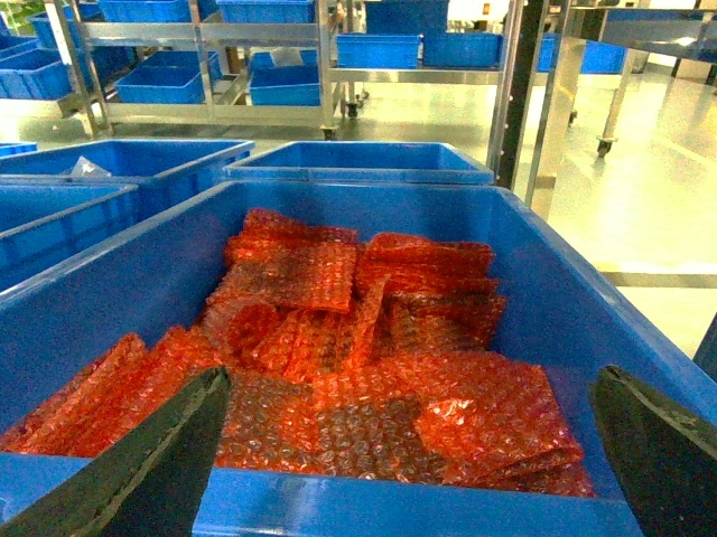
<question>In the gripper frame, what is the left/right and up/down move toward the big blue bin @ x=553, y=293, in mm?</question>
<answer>Go 123 mm right and 99 mm down.</answer>
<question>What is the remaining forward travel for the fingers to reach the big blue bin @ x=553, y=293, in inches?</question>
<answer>7.7 in from the fingertips.</answer>
